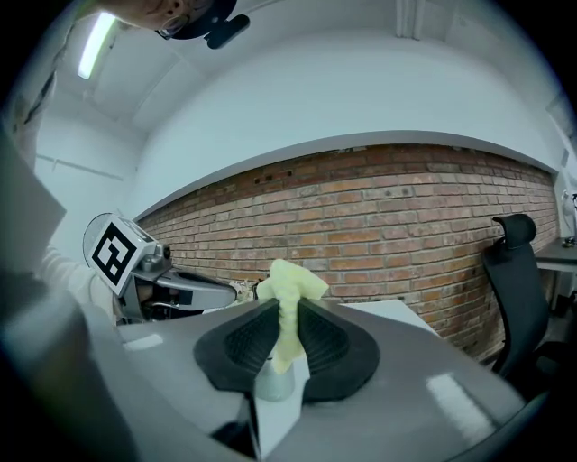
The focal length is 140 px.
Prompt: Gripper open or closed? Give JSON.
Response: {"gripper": "closed"}

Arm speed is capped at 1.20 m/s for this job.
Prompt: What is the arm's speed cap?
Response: The arm's speed cap is 1.20 m/s.

Prompt: Of the two, the surface at (206,152) and the surface at (196,260), which is closest to the camera?
Response: The surface at (206,152), it seems.

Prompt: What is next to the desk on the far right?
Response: An office chair is next to the desk.

Prompt: Is the surface at (329,270) or the surface at (261,180) the nearer one?
Response: The surface at (329,270) is nearer the lens.

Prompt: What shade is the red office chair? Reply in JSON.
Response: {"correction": "the office chair is not red", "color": "black"}

Prompt: What depth does the camera see the cloth at (290,287) at (millimetres)? Roughly is fine.
Response: Approximately 101mm.

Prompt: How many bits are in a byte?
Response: Eight bits

Prompt: Find the distance between the surface at (294,222) and the camera. [millimetres] Roughly is fine.
Response: Approximately 651mm.

